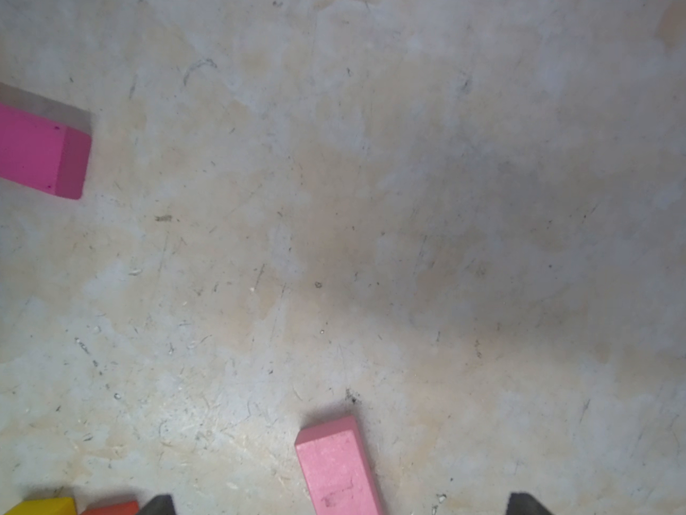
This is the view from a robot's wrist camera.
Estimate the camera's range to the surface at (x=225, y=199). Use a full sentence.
Relative to the camera, the surface at (x=225, y=199) sits at a depth of 16.5 cm.
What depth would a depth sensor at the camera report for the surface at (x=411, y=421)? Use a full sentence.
The camera is separated from the surface at (x=411, y=421) by 16.3 cm.
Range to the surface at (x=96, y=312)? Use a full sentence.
The distance from the camera to the surface at (x=96, y=312) comes out to 17.0 cm.
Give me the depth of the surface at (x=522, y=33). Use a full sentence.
The camera sees the surface at (x=522, y=33) at a depth of 15.8 cm.
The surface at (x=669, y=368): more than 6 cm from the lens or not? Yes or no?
yes
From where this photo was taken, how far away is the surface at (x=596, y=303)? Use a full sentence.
The distance between the lens and the surface at (x=596, y=303) is 15.8 cm.
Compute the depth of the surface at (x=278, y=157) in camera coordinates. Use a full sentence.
Seen from the camera, the surface at (x=278, y=157) lies at a depth of 16.4 cm.
